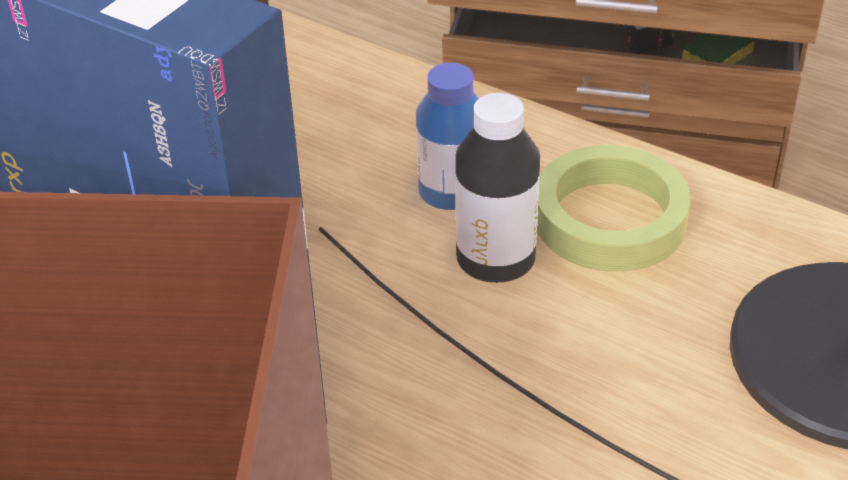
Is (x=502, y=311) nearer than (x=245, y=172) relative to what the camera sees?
No

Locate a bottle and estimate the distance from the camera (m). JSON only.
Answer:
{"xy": [443, 131], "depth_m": 0.872}

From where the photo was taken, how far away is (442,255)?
0.88 metres

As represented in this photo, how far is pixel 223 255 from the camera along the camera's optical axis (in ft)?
2.01

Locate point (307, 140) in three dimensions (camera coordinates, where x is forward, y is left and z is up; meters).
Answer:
(0.977, 0.086, 0.073)

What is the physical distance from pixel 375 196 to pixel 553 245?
134 mm

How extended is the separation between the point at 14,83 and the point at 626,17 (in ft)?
4.52

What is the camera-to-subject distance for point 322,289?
0.86 meters

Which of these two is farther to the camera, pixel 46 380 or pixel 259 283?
pixel 46 380

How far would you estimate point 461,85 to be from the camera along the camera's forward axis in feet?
2.83

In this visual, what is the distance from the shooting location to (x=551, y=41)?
7.474ft

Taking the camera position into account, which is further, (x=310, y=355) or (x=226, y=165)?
(x=310, y=355)

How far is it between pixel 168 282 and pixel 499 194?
25.4 centimetres

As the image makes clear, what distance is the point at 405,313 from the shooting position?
844 mm

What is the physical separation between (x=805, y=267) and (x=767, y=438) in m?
0.14

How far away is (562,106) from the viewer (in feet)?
7.51

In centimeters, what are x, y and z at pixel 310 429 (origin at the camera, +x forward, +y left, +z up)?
(63.7, 5.4, -9.1)

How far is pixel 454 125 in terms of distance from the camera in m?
0.87
